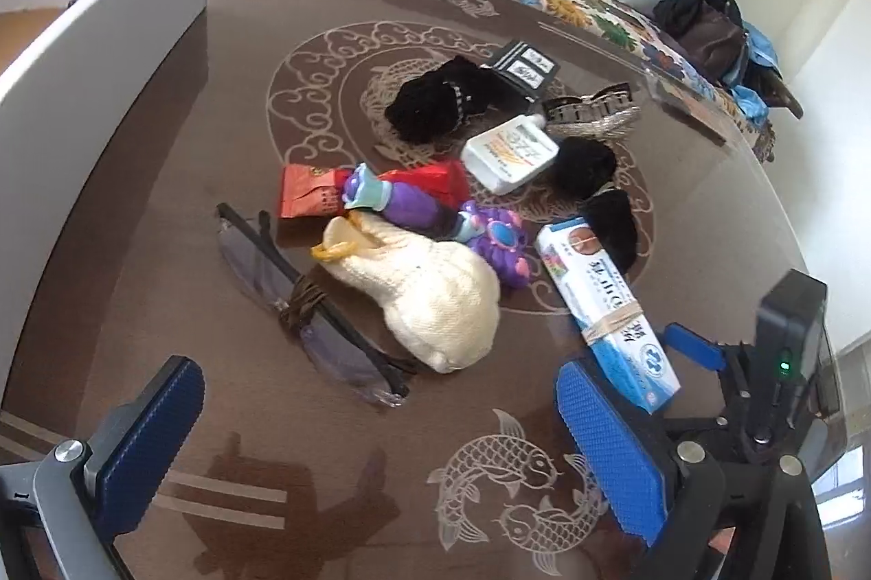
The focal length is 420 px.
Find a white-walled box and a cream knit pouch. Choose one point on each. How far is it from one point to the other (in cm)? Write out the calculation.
White-walled box: at (44, 93), depth ≈ 15.4 cm
Cream knit pouch: at (435, 292), depth ≈ 19.3 cm
Offset across the image ≈ 21.6 cm
Depth offset = 19.3 − 15.4 = 3.9 cm
Straight-line distance = √(offset across the image² + depth offset²) = √(21.6² + 3.9²) = 21.9 cm
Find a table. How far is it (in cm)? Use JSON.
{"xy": [319, 552], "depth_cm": 15.4}
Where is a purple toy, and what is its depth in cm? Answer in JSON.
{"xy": [456, 226], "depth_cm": 23.9}
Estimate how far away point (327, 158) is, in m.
0.280
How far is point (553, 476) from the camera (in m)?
0.196
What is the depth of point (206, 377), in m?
0.187
